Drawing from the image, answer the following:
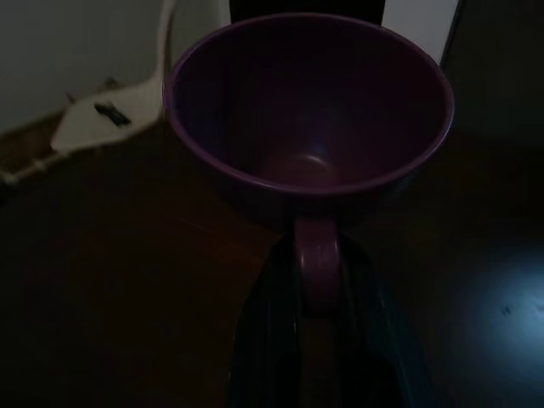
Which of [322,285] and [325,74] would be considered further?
[325,74]

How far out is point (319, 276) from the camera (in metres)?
0.085

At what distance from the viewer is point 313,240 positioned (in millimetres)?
90

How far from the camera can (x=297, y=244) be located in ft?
0.295

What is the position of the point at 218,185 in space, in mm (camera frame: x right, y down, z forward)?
(-14, -3, 95)

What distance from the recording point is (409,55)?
122 millimetres

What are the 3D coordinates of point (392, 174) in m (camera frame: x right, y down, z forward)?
(0.031, -0.006, 0.088)

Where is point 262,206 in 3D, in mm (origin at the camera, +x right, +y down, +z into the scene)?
(-3, 2, 96)

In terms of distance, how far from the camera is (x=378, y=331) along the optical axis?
7.1cm

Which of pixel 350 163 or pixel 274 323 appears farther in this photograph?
pixel 350 163

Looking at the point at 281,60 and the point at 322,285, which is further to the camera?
the point at 281,60

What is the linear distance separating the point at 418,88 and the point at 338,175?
5.5 centimetres

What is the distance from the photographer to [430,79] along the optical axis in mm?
114

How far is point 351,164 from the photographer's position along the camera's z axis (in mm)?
162

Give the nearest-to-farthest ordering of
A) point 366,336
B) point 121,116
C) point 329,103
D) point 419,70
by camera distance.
point 366,336 → point 419,70 → point 329,103 → point 121,116

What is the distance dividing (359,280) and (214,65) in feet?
0.304

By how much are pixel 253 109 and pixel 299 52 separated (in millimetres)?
31

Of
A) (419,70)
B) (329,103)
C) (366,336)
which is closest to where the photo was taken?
(366,336)

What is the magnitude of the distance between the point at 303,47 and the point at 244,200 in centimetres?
8.1

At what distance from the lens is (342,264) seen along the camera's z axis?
0.087 metres

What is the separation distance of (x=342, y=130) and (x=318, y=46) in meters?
0.039

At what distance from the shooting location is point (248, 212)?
0.336 ft
